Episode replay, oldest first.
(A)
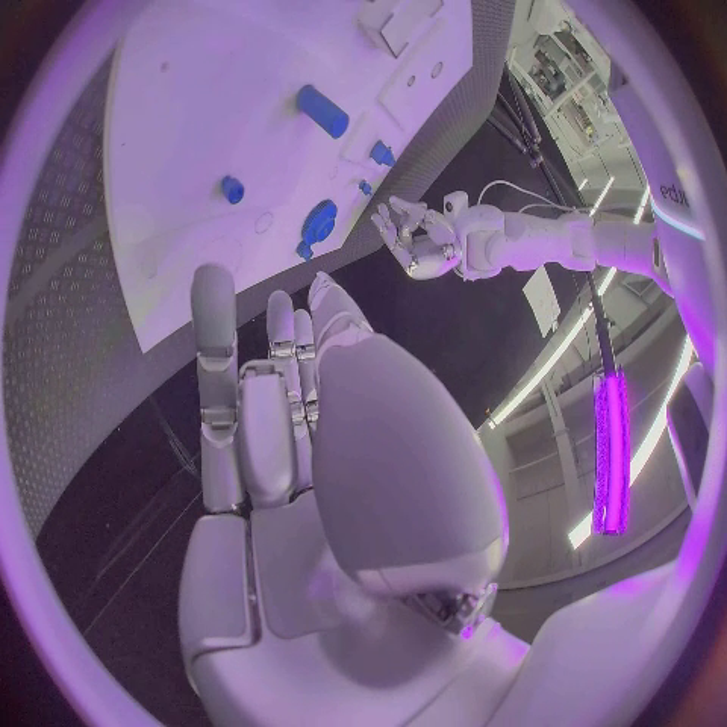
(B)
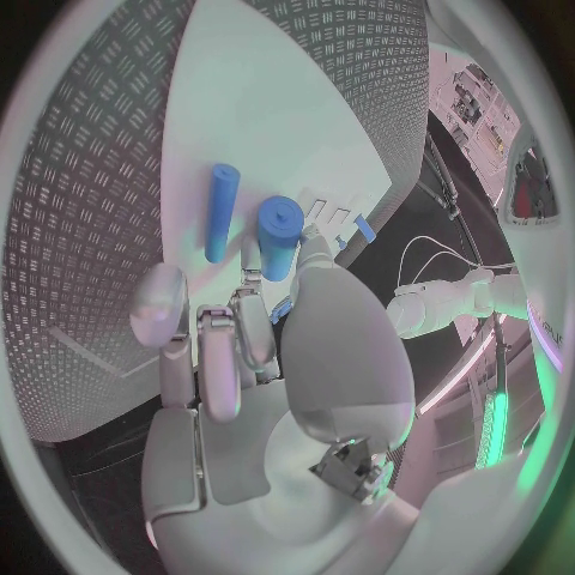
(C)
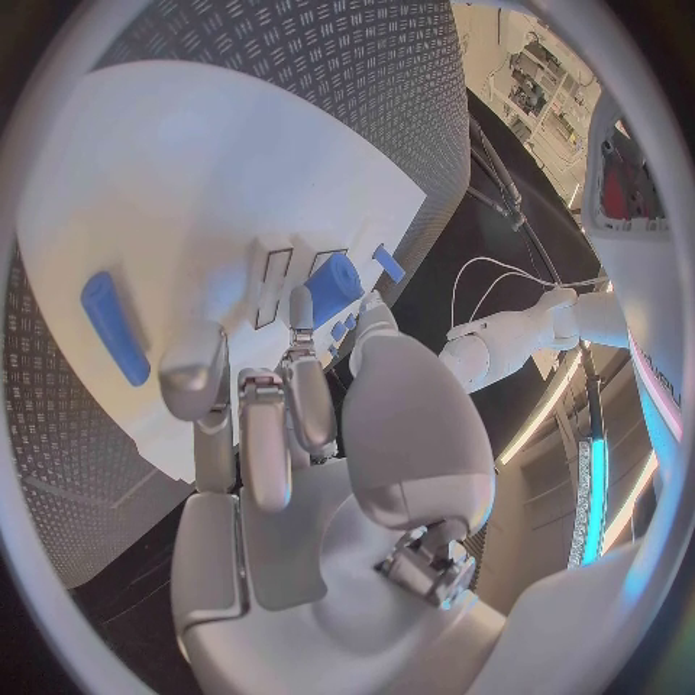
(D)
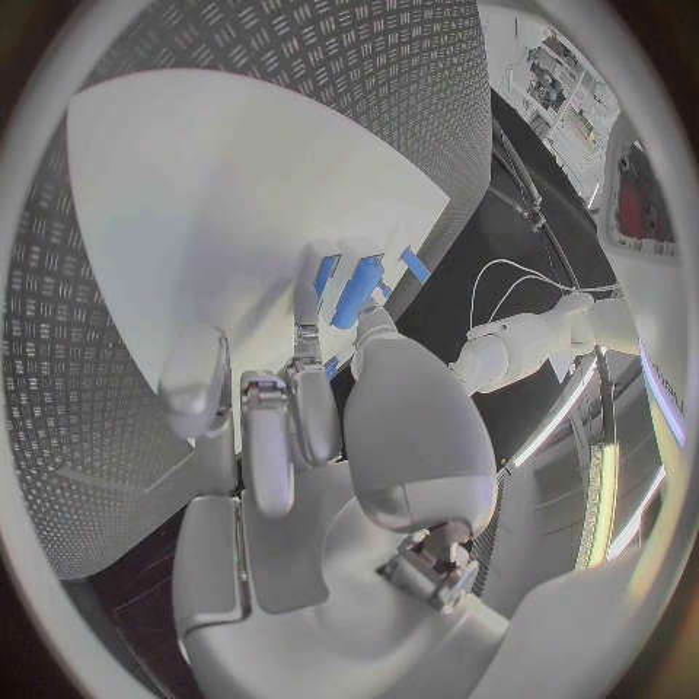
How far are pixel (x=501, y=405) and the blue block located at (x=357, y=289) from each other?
110.7 cm.
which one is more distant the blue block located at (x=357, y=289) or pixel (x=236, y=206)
The blue block located at (x=357, y=289).
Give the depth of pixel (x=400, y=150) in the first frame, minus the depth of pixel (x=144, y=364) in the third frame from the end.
10.7 cm.
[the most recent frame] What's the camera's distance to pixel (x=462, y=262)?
63.3 cm.
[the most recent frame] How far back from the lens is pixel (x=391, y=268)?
25.5 cm.
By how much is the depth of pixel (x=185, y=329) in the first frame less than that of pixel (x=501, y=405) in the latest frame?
63.6 cm.
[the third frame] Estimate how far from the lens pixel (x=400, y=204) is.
20.8 cm.
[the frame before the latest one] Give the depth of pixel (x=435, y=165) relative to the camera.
20.5 cm.
